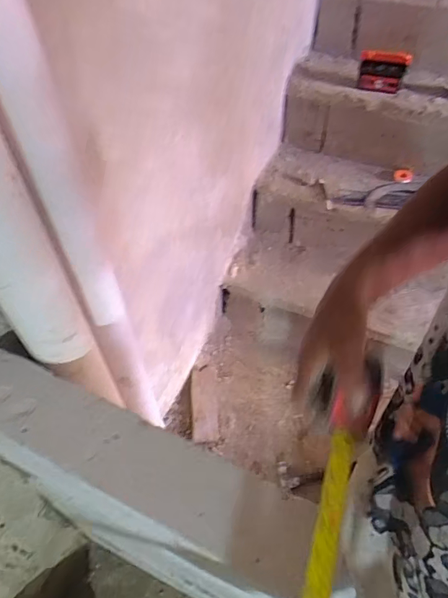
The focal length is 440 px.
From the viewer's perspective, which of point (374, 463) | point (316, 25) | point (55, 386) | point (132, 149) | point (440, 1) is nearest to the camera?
point (374, 463)

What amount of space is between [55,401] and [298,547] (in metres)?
0.347

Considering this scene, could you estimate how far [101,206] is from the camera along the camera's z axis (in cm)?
72.4

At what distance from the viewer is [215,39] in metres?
0.976

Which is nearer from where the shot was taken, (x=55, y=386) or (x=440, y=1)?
(x=55, y=386)

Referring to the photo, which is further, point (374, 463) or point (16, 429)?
point (16, 429)

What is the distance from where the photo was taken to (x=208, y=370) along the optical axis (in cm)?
152.0

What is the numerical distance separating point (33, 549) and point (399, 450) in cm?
89.3

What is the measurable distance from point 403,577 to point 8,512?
2.399 feet

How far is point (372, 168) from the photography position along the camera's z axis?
1497 millimetres

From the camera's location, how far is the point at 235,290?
4.939 ft

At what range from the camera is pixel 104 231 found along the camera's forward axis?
2.489 feet

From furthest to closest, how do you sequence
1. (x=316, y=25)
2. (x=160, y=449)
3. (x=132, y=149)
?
(x=316, y=25) > (x=132, y=149) > (x=160, y=449)

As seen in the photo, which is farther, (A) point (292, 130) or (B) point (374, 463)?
(A) point (292, 130)

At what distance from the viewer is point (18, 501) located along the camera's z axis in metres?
0.820

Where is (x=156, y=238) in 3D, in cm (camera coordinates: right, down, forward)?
(-15.6, -14.0, 101.8)

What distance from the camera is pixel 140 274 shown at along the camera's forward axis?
1007mm

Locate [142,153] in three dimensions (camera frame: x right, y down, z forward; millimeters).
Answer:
(-150, -268, 814)

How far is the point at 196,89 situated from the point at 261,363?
0.904m

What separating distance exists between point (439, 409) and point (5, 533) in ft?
2.768

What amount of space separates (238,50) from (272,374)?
3.215 ft

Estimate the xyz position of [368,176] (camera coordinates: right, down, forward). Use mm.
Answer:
(490, -415, 1493)

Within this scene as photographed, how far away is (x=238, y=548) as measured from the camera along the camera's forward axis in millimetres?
476
